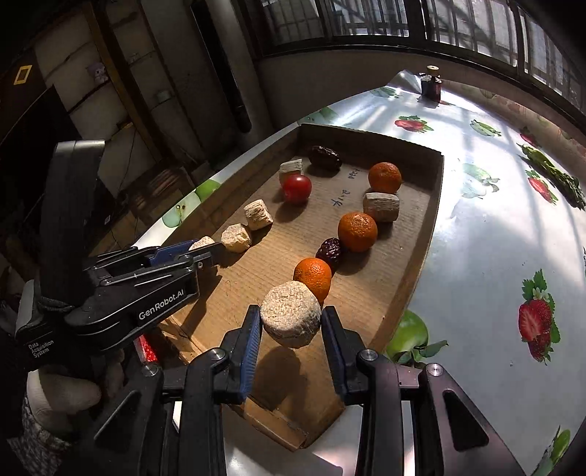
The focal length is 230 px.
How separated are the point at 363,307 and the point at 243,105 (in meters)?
1.843

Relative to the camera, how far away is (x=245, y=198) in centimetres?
26.2

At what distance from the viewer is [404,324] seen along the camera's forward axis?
5.64 inches

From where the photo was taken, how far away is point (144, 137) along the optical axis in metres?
1.371

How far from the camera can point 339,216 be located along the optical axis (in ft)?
0.694

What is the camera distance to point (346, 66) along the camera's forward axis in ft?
3.340

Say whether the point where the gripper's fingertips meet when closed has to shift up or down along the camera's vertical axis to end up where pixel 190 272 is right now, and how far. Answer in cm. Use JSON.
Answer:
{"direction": "up", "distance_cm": 2.5}

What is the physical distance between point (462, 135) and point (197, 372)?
0.472 meters

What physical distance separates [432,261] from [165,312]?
0.199 meters

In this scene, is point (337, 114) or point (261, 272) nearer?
point (261, 272)

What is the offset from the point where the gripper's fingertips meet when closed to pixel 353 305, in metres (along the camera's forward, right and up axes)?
(0.031, 0.046, -0.003)

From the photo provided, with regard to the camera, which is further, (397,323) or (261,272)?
(261,272)

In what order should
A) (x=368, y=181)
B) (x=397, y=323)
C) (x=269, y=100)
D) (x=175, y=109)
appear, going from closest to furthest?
(x=397, y=323), (x=368, y=181), (x=175, y=109), (x=269, y=100)

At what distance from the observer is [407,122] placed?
322 millimetres

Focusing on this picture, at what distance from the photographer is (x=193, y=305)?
0.625ft

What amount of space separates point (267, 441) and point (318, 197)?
23.0 centimetres

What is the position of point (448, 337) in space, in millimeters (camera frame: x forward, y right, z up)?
(127, 117, -62)

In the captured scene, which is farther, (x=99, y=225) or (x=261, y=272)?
(x=99, y=225)

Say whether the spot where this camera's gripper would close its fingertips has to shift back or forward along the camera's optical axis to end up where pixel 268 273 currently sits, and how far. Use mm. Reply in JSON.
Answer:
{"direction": "forward", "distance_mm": 63}

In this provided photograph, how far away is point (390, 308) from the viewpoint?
149mm

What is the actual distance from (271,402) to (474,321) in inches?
6.49

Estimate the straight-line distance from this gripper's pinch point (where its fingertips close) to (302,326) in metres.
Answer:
0.023

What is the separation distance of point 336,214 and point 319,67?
5.090ft

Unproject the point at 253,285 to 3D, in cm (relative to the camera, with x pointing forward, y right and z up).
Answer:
(18.9, -3.0, -2.7)

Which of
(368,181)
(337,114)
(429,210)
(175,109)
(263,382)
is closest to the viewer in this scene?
(263,382)

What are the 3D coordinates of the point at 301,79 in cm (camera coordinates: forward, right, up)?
(131.6, 8.7, 129.7)

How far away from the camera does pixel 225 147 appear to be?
1897 millimetres
